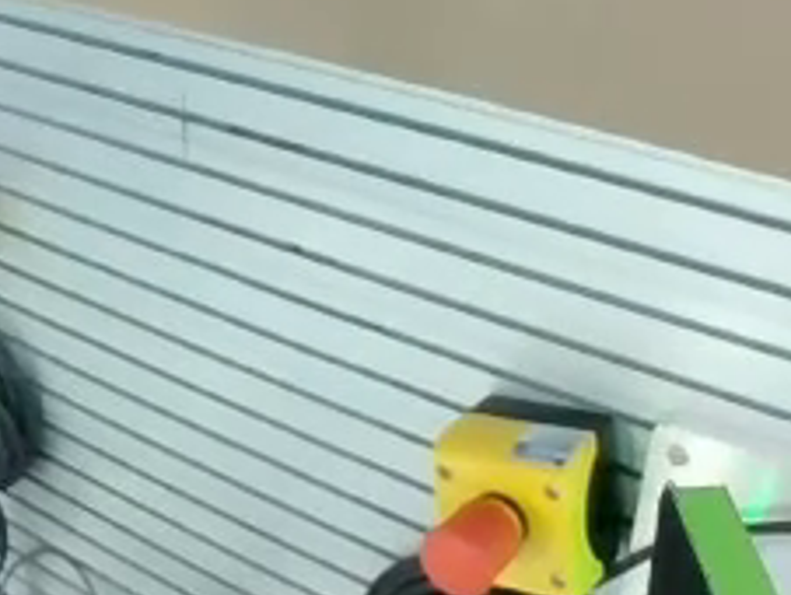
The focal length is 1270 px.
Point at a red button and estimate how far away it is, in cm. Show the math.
Position in the image: (470, 551)
Opposite edges: (436, 587), (515, 507)
Size in the image = √((515 − 436)² + (587 − 507)²) = 112 px
Physical size ≈ 5.1 cm
Distance from the camera = focal length × physical size / size in the image = 1270 × 5.1 / 112 = 57.8 cm
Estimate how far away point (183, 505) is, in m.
0.83
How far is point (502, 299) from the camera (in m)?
0.61
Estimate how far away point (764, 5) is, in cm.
35.0
